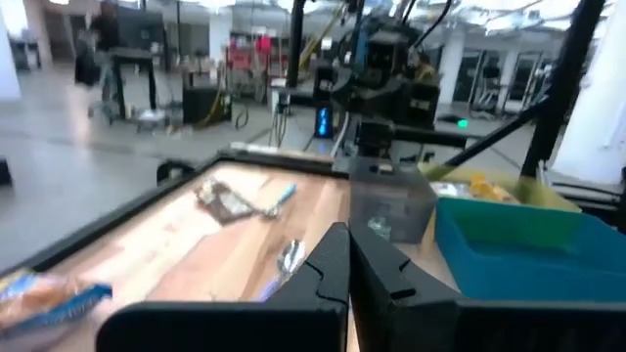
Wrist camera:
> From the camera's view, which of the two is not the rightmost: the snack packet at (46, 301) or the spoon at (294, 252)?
the snack packet
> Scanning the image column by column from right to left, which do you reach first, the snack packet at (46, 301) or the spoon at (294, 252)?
the spoon
